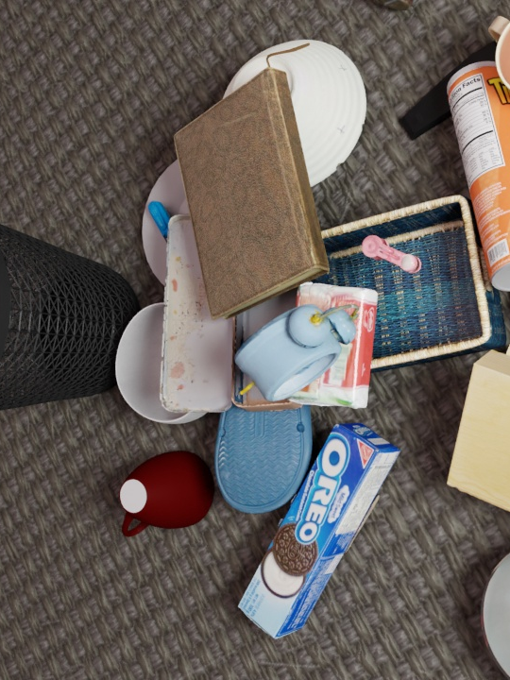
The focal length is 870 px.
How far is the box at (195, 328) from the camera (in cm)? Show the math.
Edge pixels: (187, 215), (178, 412)
Actual size: about 20.4 cm
Apparent size = sqrt((187 - 178)^2 + (412 - 215)^2) = 197 px
Distance from the camera = focal length * actual size / apparent size = 870 * 20.4 / 197 = 90.1 cm
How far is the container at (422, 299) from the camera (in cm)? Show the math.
Edge pixels: (317, 280), (475, 238)
Actual size: about 16.1 cm
Apparent size = sqrt((475 - 317)^2 + (280 - 238)^2) = 163 px
Distance from the camera = focal length * actual size / apparent size = 870 * 16.1 / 163 = 85.9 cm
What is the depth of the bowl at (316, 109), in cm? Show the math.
Edge pixels: (247, 61), (345, 161)
Actual size: about 14.8 cm
Apparent size = sqrt((345 - 247)^2 + (161 - 61)^2) = 140 px
Distance from the camera = focal length * actual size / apparent size = 870 * 14.8 / 140 = 92.0 cm
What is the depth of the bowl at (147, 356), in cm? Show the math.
Edge pixels: (143, 307), (187, 422)
Actual size: about 13.7 cm
Apparent size = sqrt((187 - 143)^2 + (422 - 307)^2) = 123 px
Distance from the camera = focal length * actual size / apparent size = 870 * 13.7 / 123 = 96.9 cm
